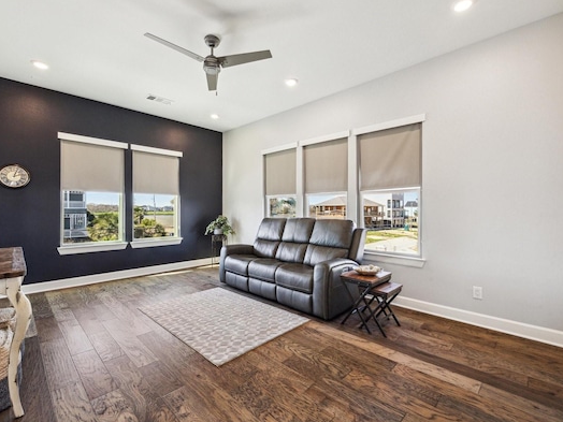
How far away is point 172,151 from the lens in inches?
218

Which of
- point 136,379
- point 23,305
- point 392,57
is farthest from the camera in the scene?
point 392,57

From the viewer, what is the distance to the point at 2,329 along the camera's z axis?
2042 mm

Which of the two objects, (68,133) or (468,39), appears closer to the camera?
(468,39)

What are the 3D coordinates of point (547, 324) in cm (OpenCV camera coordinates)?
(248, 106, 257)

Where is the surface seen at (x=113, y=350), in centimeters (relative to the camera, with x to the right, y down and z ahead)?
(-149, 124, 247)

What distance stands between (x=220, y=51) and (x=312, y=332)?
10.7 ft

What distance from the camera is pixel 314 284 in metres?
3.17

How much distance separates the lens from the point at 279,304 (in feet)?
11.8

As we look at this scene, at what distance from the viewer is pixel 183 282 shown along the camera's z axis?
4.67 meters

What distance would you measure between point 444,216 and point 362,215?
1.10 m

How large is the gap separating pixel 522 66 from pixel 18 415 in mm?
4865

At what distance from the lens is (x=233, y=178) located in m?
6.16

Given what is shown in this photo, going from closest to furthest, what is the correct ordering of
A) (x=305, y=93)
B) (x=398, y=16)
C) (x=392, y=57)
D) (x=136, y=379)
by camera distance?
(x=136, y=379)
(x=398, y=16)
(x=392, y=57)
(x=305, y=93)

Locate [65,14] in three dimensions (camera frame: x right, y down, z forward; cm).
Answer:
(-203, -185, 255)

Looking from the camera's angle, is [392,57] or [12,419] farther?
[392,57]

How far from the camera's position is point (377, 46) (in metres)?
3.03

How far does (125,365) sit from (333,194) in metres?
3.36

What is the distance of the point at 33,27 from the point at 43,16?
268 millimetres

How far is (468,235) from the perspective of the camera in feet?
9.89

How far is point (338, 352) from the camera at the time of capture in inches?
95.1

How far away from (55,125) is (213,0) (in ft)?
11.5

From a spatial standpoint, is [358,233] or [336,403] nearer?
[336,403]
